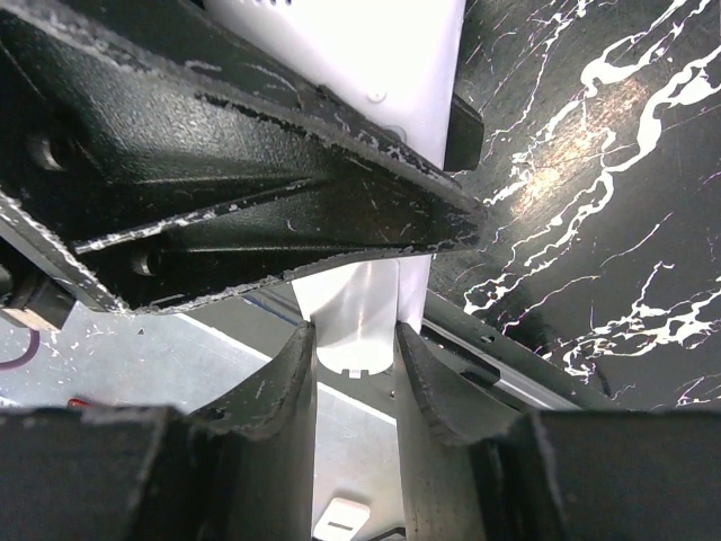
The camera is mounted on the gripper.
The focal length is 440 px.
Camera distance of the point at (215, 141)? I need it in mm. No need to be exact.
76 mm.
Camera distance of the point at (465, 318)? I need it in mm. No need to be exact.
362 mm.
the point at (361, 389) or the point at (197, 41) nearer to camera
The point at (197, 41).
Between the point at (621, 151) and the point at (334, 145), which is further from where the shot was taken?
The point at (621, 151).
